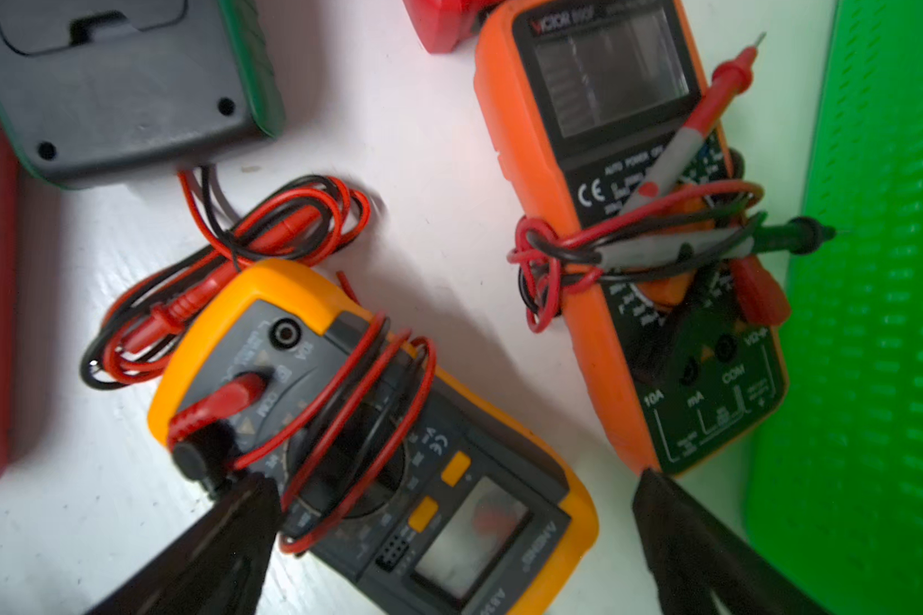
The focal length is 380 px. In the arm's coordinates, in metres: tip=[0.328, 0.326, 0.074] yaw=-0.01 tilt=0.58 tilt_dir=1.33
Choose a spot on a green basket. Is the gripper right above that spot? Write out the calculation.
Green basket: pixel (865, 507)
Going straight down, the gripper lands at: (445, 457)
Gap right in the picture ≈ 0.132 m
Gap up in the picture ≈ -0.014 m
Picture right, in the arm's axes = (cos(yaw), sin(yaw)) = (cos(-0.01), sin(-0.01)) = (1.000, -0.010)
Picture up, in the arm's axes = (-sin(yaw), cos(yaw)) = (0.010, 1.000)
Move = gap right · picture right + gap up · picture up = 0.132 · (1.000, -0.010) + (-0.014) · (0.010, 1.000) = (0.132, -0.015) m
Goal = tip + move = (0.328, 0.326) + (0.132, -0.015) = (0.460, 0.311) m
Distance to move = √(0.132² + (-0.015)²) = 0.133 m
Lined up (within 0.02 m)? 0.133 ≥ 0.02, so no
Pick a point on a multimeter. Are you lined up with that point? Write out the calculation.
Multimeter: pixel (591, 84)
Going straight down, the gripper lands at: (445, 457)
Gap right in the picture ≈ 0.048 m
Gap up in the picture ≈ 0.115 m
Picture right, in the arm's axes = (cos(yaw), sin(yaw)) = (cos(-0.01), sin(-0.01)) = (1.000, -0.010)
Picture up, in the arm's axes = (-sin(yaw), cos(yaw)) = (0.010, 1.000)
Move = gap right · picture right + gap up · picture up = 0.048 · (1.000, -0.010) + 0.115 · (0.010, 1.000) = (0.049, 0.115) m
Goal = tip + move = (0.328, 0.326) + (0.049, 0.115) = (0.377, 0.441) m
Distance to move = √(0.049² + 0.115²) = 0.125 m
Lined up (within 0.02 m)? 0.125 ≥ 0.02, so no
